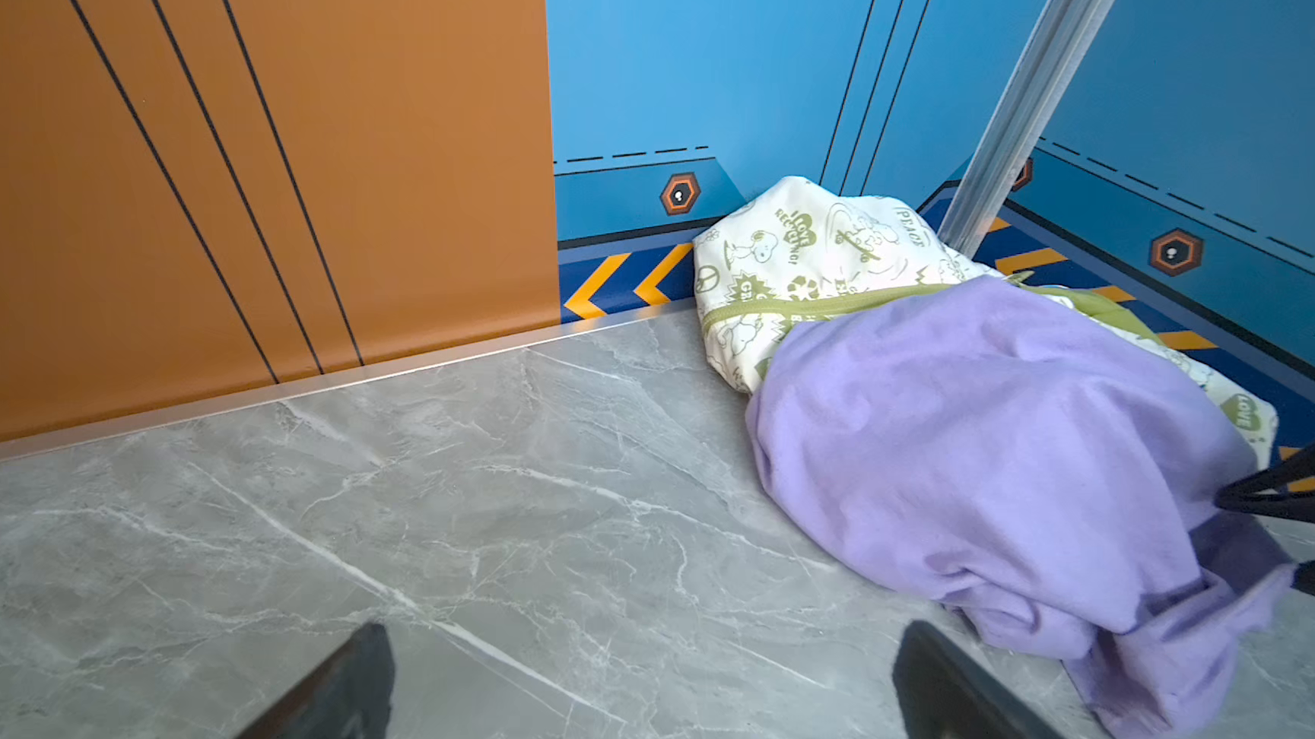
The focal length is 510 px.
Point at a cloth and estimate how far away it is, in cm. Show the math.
Pixel: (1003, 461)
Opposite edges: (950, 605), (1120, 339)
Span in the image = √((1120 − 950)² + (605 − 339)²) = 316 px
True span ≈ 21.2 cm
Depth = focal length × true span ÷ span in the image = 510 × 21.2 ÷ 316 = 34.2 cm
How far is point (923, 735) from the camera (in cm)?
8.9
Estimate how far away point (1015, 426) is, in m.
0.336
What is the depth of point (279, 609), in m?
0.326
